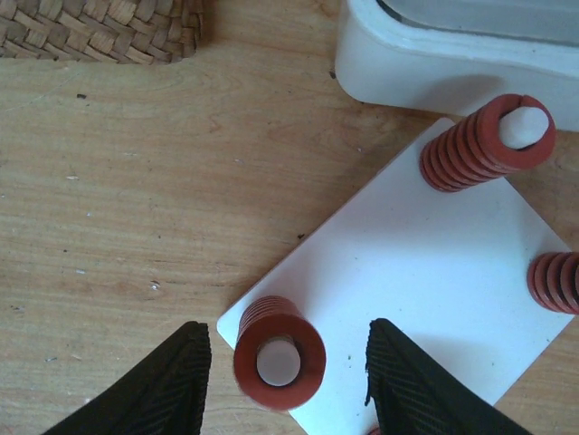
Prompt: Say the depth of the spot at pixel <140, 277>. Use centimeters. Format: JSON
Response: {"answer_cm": 17.7}

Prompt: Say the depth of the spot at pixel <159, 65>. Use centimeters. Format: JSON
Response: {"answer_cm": 19.1}

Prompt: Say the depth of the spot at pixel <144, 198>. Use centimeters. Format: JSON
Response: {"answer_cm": 18.2}

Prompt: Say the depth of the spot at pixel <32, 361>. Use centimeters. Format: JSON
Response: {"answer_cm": 16.9}

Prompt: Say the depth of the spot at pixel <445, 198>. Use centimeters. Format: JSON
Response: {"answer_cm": 17.8}

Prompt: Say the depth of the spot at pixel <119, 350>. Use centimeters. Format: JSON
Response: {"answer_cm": 17.2}

